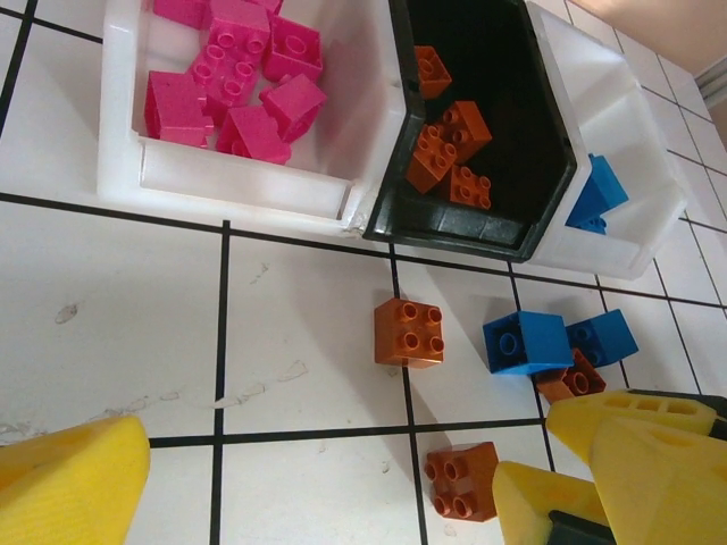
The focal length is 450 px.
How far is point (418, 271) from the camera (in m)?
0.280
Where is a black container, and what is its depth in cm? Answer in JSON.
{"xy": [483, 39], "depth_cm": 32.3}
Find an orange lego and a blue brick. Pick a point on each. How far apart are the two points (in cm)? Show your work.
Orange lego: at (407, 326), depth: about 23.5 cm
Blue brick: at (526, 343), depth: about 25.7 cm
Offset across the image: about 7.2 cm
Depth offset = 25.7 - 23.5 = 2.2 cm
Total distance = sqrt(offset across the image^2 + depth offset^2) = sqrt(7.2^2 + 2.2^2) = 7.5 cm
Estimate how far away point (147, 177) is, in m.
0.181
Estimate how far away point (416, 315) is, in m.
0.235
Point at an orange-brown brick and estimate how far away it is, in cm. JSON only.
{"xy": [435, 156], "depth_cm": 28.9}
